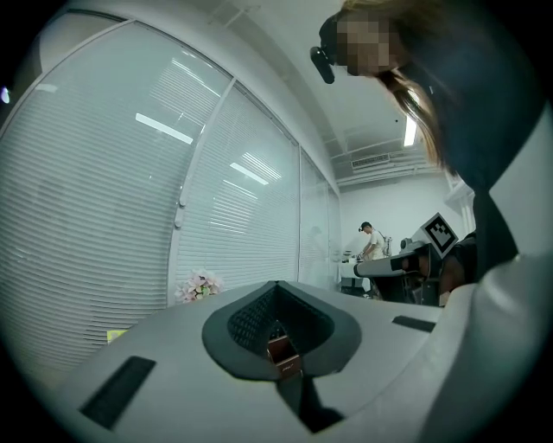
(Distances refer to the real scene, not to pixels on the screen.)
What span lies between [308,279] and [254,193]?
3.844ft

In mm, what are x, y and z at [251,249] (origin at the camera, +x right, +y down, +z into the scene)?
(-156, 200, 845)

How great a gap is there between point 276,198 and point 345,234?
8.735ft

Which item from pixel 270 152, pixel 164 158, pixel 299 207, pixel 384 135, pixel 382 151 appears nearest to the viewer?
pixel 164 158

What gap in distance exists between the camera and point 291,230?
124.1 cm

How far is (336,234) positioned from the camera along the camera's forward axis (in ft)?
8.553

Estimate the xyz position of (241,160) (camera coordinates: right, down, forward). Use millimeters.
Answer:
(-232, -405, 836)

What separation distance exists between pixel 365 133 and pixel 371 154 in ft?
2.227

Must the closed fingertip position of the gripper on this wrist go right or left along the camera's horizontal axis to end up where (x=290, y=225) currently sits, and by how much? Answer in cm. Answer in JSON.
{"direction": "right", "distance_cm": 13.8}

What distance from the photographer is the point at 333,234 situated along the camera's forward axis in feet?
7.808

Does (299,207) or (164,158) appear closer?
(164,158)

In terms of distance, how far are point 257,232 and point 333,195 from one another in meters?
2.450

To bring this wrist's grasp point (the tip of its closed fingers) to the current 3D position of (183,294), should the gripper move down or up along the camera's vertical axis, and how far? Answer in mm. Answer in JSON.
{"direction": "down", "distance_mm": 208}

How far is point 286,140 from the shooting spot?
135.3 cm

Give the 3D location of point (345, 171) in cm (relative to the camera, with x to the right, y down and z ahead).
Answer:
(180.5, -123.8, 303.5)

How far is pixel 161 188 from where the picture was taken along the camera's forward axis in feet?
1.485

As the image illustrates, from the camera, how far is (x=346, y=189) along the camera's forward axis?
3.305 metres

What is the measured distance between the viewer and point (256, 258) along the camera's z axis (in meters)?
0.866

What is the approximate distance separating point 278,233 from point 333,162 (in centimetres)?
295.7

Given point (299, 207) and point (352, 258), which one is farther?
point (352, 258)

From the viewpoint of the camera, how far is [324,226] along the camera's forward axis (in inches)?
78.63

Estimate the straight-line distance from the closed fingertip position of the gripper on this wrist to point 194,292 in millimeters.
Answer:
439

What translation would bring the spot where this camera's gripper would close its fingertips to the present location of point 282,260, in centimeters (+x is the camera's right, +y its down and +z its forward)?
(5.7, 30.3, 98.0)

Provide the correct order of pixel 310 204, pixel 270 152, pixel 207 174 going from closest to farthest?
pixel 207 174 < pixel 270 152 < pixel 310 204

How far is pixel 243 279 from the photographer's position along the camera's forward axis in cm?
76.1

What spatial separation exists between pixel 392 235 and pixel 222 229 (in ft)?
11.402

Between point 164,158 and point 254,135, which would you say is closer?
point 164,158
